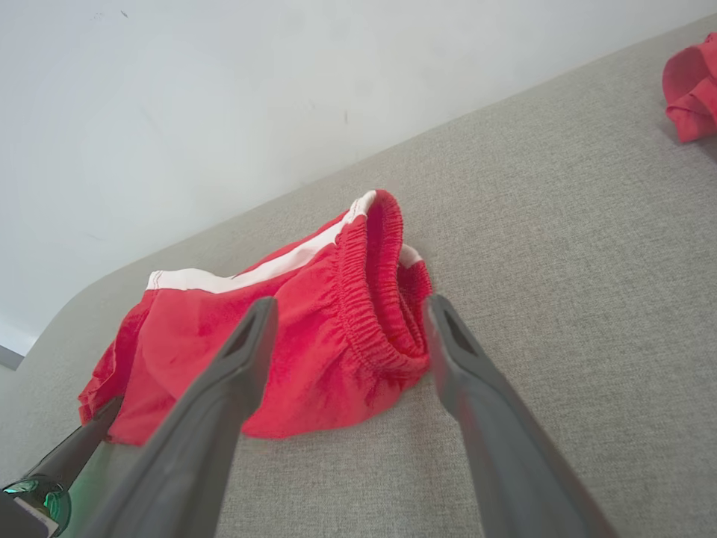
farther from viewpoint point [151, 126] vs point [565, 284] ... Point [151, 126]
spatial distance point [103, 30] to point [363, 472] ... 0.620 meters
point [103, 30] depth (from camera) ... 0.491 meters
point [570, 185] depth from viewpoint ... 0.237 meters
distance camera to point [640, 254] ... 0.185 meters
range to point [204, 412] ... 0.068 meters
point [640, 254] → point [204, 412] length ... 0.214 meters
